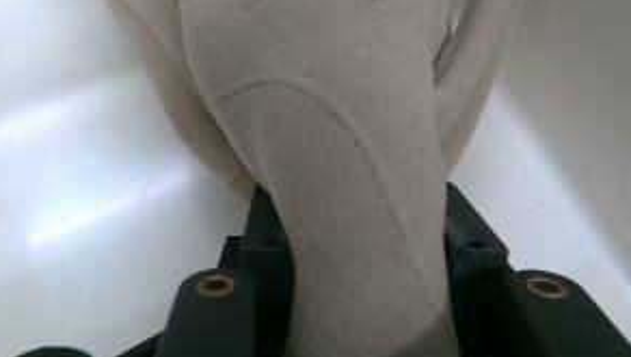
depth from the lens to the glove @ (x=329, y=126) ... 84 mm
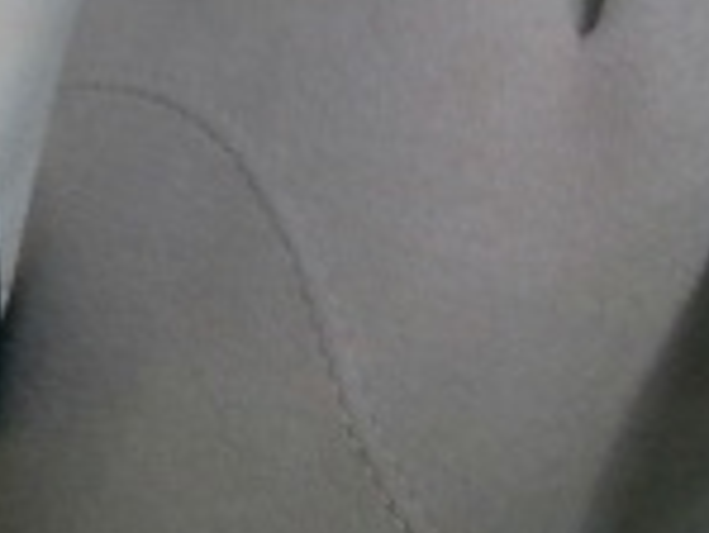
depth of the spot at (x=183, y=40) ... 123 mm
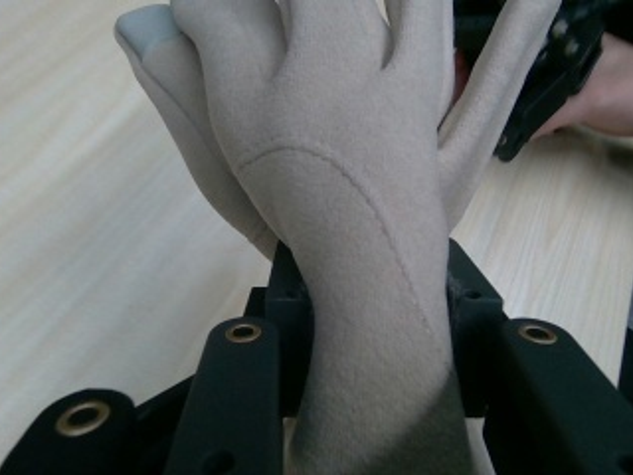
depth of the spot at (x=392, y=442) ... 72 mm
